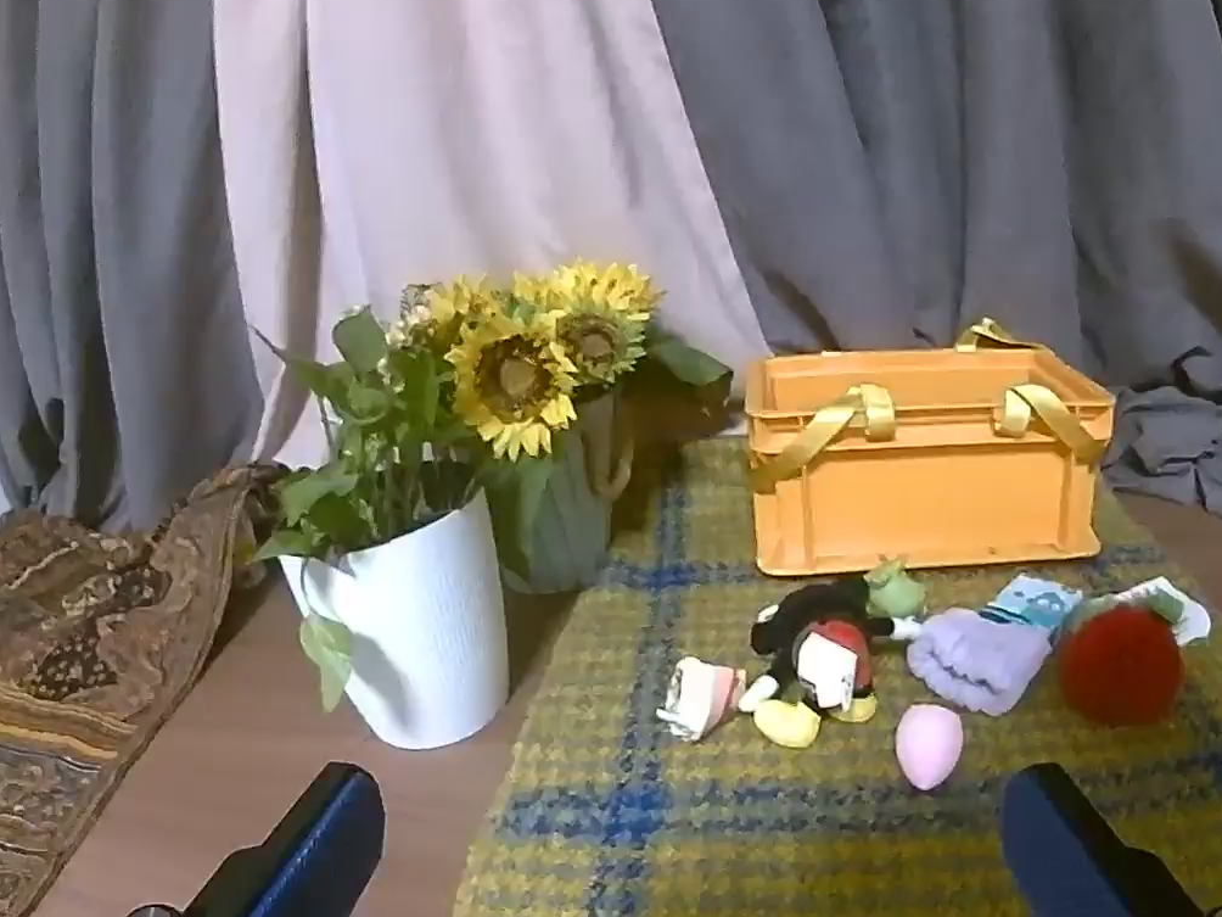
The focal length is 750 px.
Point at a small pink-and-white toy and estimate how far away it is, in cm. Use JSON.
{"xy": [701, 698], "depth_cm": 42.1}
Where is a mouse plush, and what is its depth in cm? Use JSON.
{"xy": [823, 661], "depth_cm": 39.8}
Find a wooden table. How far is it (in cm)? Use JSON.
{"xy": [129, 814], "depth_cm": 39.8}
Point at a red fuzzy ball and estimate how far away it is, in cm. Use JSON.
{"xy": [1121, 667], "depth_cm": 37.9}
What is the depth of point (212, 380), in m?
0.72
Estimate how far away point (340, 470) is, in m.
0.37
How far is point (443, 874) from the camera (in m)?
0.36
